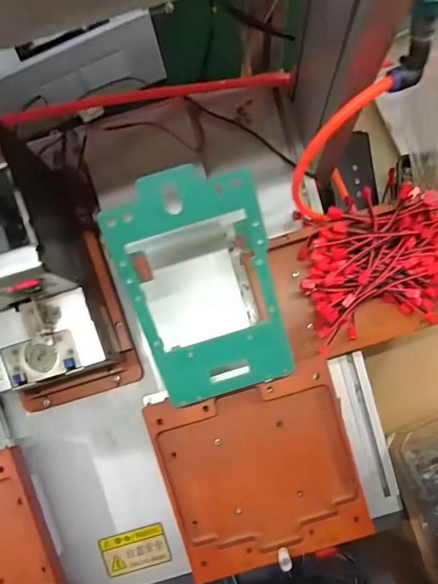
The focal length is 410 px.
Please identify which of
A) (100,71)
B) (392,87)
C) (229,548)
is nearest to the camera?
(392,87)

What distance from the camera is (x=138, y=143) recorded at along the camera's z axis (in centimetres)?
48.6

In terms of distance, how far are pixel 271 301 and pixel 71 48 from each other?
0.42 meters

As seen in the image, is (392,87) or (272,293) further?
(272,293)

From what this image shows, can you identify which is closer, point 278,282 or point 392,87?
point 392,87

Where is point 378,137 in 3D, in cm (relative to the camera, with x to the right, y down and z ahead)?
(23.2, -21.4, 63.8)

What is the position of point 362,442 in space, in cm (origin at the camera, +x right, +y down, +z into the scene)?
(17.2, 17.9, 45.2)

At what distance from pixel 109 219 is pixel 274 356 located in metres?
0.19

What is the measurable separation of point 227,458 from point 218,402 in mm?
66

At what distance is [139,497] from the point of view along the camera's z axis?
482 millimetres

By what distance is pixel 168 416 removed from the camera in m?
0.42

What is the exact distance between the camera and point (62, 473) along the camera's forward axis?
1.582 ft

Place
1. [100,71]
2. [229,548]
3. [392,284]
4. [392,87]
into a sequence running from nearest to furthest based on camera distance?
[392,87]
[229,548]
[392,284]
[100,71]

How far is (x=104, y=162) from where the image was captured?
48.9 cm

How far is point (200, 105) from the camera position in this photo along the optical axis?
0.53 m

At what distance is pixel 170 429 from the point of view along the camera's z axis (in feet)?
1.37

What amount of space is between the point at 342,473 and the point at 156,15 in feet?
2.11

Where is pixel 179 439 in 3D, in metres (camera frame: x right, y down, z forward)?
(-0.043, 0.158, 0.420)

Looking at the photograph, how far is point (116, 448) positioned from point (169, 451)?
0.09m

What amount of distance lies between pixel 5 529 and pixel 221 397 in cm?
27.8

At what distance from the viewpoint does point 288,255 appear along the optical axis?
1.582ft

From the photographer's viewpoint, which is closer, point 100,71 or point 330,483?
point 330,483

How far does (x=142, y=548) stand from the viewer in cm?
45.3
